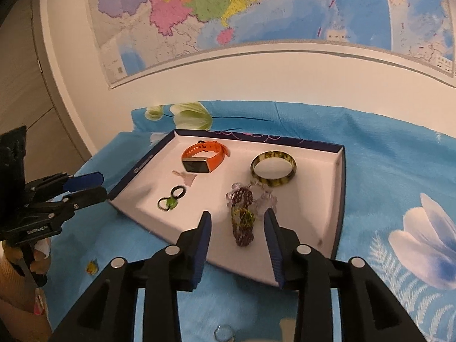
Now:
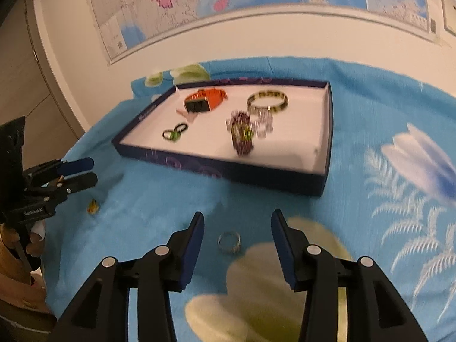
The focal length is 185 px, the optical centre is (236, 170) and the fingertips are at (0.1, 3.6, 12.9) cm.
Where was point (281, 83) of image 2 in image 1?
[289, 143]
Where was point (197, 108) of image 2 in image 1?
[196, 169]
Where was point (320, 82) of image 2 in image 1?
[334, 146]
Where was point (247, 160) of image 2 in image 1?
[246, 251]
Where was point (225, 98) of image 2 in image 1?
[227, 155]
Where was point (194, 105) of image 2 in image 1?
[193, 165]
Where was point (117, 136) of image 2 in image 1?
[112, 191]
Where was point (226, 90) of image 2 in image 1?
[228, 144]
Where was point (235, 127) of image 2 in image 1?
[235, 207]
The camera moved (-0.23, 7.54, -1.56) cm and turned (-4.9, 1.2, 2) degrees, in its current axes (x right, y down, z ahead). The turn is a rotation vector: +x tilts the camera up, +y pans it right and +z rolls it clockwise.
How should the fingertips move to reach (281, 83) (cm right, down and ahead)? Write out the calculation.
Same point in image 1: (289, 143)
Lens distortion: too large to triangulate
Depth by eye ≈ 26.1 cm
Right of the camera ≈ 6.9 cm
Down from the camera ≈ -13.6 cm
Offset = (right, down, depth) - fingertips = (6.9, -13.6, 26.1) - (0.1, 3.6, 12.9) = (6.8, -17.2, 13.2) cm
Between the fingers? no
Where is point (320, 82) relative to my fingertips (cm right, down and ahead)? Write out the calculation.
Same point in image 1: (334, 146)
Lens distortion: too large to triangulate
Depth by eye ≈ 23.2 cm
Right of the camera ≈ 12.4 cm
Down from the camera ≈ -13.0 cm
Offset = (right, down, depth) - fingertips = (12.4, -13.0, 23.2) - (0.1, 3.6, 12.9) = (12.3, -16.6, 10.3) cm
Between the fingers? no
